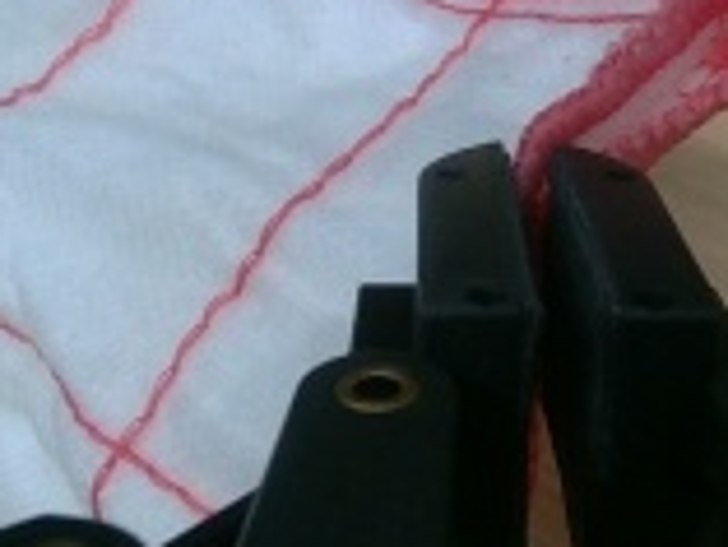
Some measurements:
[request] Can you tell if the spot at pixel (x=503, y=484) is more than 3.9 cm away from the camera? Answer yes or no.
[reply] Yes.
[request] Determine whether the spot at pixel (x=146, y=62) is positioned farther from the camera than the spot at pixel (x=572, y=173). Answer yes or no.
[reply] Yes.
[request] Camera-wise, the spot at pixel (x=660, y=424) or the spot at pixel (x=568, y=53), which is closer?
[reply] Between the spot at pixel (x=568, y=53) and the spot at pixel (x=660, y=424), the nearer to the camera turns out to be the spot at pixel (x=660, y=424).
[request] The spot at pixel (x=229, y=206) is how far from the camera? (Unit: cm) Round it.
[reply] Along the camera's viewing axis, the spot at pixel (x=229, y=206) is 11 cm out.
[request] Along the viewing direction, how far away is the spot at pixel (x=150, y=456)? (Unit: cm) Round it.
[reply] In this image, the depth of the spot at pixel (x=150, y=456) is roughly 10 cm.
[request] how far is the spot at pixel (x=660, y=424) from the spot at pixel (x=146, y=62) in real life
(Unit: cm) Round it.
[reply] The direct distance between the spot at pixel (x=146, y=62) and the spot at pixel (x=660, y=424) works out to 9 cm.
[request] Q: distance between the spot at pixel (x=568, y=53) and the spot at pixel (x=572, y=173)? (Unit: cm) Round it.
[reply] Taking depth into account, the spot at pixel (x=568, y=53) and the spot at pixel (x=572, y=173) are 3 cm apart.
